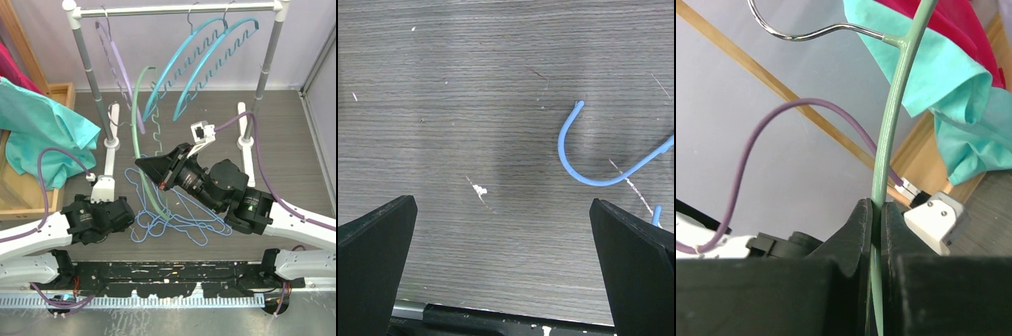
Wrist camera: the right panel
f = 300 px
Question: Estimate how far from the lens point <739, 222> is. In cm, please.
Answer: 70.9 cm

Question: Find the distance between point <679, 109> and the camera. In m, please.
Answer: 0.609 m

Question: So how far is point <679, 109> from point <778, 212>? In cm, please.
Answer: 29.3 cm

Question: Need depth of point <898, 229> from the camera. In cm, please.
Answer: 10.1 cm

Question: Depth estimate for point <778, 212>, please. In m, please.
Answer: 0.731 m

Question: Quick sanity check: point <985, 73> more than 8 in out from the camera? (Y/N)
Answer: Y

